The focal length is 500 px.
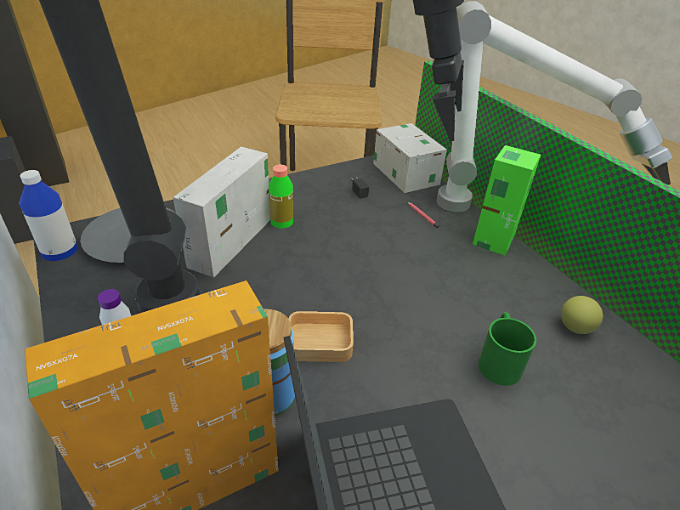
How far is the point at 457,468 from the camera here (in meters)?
0.672

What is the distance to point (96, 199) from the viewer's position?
2.329 m

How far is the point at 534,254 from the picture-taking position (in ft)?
3.492

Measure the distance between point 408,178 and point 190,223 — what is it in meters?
0.547

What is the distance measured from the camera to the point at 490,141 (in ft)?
3.806

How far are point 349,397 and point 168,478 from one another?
29.5 cm

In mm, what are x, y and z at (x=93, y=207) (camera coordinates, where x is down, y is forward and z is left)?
(-214, 2274, 1121)

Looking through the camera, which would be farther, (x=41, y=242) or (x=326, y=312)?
(x=41, y=242)

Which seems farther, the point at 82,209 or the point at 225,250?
the point at 82,209

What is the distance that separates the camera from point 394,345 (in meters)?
0.851

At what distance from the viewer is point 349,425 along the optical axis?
716mm

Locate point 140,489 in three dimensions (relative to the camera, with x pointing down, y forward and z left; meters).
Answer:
(0.255, 0.545, 0.217)

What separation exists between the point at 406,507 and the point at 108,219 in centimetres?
83.1

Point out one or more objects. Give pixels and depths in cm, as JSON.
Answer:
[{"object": "plug", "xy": [359, 188], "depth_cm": 118.6}, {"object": "box", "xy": [409, 157], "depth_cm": 117.4}]

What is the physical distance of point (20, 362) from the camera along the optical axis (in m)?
0.827

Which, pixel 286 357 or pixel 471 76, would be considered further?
pixel 471 76

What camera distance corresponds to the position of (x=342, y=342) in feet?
2.783

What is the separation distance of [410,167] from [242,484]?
0.800 m
